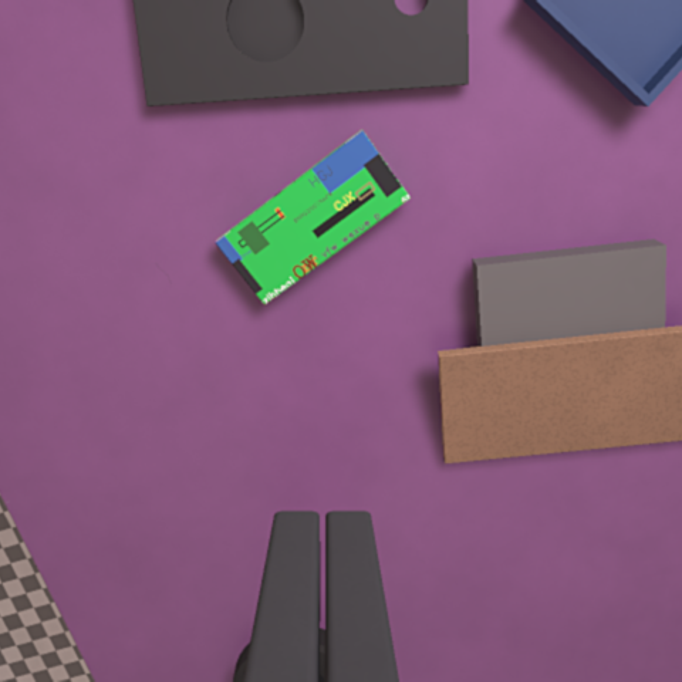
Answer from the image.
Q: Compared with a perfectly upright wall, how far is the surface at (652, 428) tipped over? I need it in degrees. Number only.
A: 76
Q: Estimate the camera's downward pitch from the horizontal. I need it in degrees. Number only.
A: 72
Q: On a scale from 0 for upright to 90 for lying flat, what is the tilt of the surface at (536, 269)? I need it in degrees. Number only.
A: 90
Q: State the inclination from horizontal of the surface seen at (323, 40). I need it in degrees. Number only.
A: 0
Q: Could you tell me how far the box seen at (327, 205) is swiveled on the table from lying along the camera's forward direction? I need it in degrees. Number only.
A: 53
